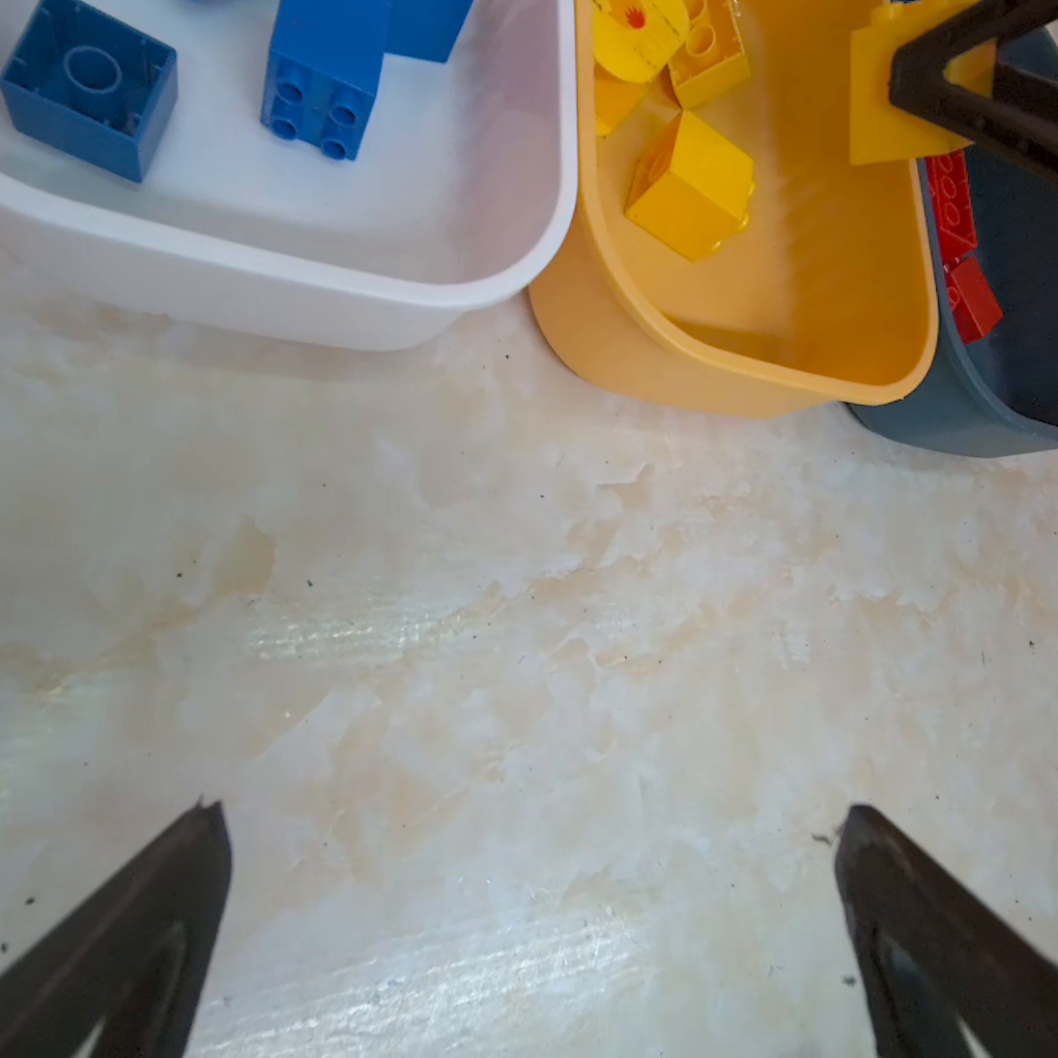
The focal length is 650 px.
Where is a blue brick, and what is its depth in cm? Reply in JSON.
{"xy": [90, 77], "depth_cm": 18.1}
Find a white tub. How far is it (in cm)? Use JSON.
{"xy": [419, 246], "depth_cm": 23.1}
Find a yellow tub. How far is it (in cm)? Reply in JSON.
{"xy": [760, 330], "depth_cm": 30.2}
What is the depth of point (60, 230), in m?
0.13
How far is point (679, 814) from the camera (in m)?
0.23
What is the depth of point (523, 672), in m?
0.22
